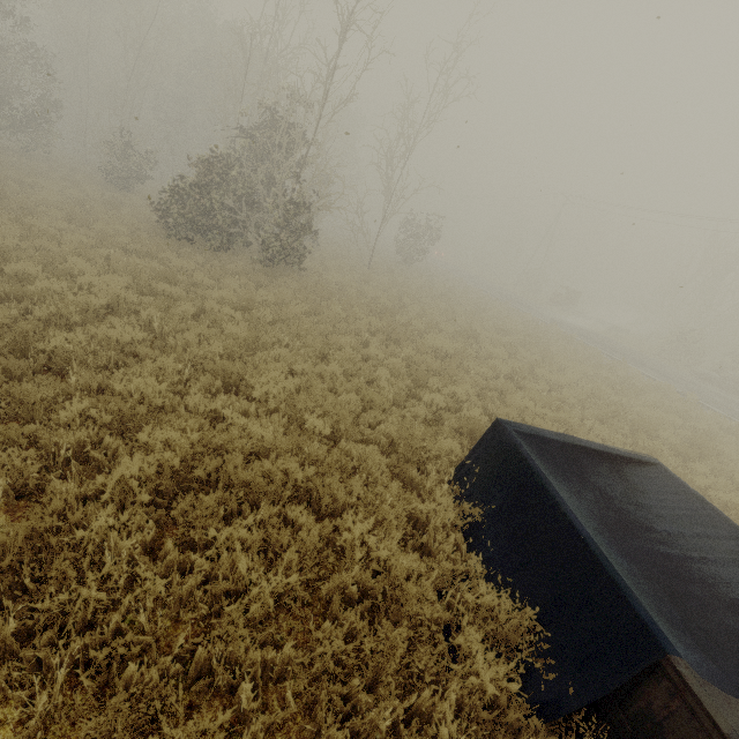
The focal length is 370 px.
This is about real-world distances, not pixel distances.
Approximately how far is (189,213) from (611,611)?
16228mm

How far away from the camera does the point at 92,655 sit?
2633mm

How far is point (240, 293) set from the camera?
33.7 feet

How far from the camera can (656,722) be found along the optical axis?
2615 millimetres

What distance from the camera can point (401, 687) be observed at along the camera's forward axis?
3.08 m

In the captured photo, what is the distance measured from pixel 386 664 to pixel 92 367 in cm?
579

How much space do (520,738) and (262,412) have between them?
4.61 meters

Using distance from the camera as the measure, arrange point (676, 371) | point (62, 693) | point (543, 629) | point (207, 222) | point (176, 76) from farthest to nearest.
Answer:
point (176, 76)
point (676, 371)
point (207, 222)
point (543, 629)
point (62, 693)

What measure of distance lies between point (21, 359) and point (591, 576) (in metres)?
7.20

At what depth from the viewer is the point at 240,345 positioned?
759 cm

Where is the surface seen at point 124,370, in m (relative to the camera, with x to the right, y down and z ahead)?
(-3.72, 0.01, 5.61)

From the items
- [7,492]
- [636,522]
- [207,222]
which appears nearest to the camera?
[7,492]

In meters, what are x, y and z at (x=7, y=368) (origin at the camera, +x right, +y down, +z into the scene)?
(-4.90, -0.01, 5.00)

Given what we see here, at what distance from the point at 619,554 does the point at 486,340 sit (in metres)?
11.3

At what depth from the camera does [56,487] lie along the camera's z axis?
148 inches

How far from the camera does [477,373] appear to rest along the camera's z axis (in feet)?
38.3

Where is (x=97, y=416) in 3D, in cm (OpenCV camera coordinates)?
(-337, 58, 457)

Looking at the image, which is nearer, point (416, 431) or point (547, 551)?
point (547, 551)

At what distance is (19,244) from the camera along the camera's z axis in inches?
350

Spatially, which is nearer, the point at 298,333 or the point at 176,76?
the point at 298,333

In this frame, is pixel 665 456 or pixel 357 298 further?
pixel 357 298

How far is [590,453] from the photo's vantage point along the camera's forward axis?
552 centimetres

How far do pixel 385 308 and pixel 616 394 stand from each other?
29.9 ft
